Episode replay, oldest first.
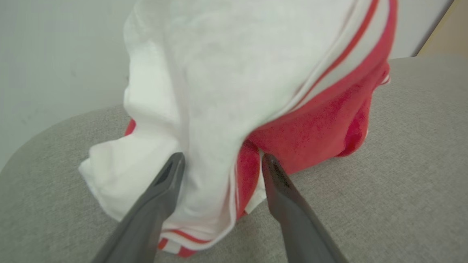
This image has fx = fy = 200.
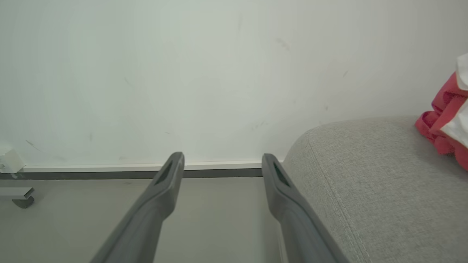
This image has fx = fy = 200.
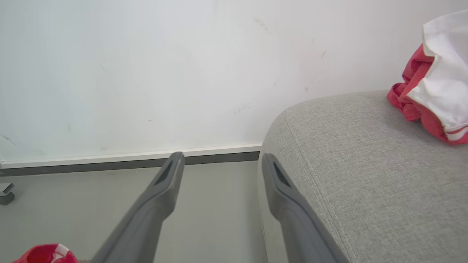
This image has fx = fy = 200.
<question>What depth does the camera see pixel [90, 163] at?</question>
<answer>~69.2 cm</answer>
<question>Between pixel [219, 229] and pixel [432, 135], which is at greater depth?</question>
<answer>Pixel [219, 229]</answer>
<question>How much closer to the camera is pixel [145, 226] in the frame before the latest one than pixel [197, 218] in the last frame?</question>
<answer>47.2 cm</answer>
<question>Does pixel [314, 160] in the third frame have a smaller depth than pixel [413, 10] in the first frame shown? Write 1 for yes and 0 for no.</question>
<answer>1</answer>
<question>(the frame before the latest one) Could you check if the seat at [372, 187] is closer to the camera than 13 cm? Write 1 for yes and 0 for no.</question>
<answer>0</answer>
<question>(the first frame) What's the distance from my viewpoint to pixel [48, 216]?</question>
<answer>~11.2 cm</answer>
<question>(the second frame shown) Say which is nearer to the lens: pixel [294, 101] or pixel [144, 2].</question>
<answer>Pixel [144, 2]</answer>
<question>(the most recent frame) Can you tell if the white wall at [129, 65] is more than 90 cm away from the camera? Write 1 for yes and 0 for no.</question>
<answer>0</answer>
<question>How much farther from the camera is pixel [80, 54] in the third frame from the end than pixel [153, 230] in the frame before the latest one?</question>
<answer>27.2 cm</answer>
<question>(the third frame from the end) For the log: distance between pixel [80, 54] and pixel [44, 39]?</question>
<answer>~5.3 cm</answer>
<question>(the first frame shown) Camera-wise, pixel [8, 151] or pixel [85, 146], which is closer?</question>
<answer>Pixel [85, 146]</answer>
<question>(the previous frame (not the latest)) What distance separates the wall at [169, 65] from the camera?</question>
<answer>~53.4 cm</answer>
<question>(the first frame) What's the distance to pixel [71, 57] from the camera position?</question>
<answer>~34.0 cm</answer>
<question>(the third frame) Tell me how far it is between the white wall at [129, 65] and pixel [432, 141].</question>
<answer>~61.8 cm</answer>
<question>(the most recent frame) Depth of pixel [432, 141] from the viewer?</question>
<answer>~20.1 cm</answer>
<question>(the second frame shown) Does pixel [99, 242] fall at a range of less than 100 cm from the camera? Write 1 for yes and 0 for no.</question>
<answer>1</answer>
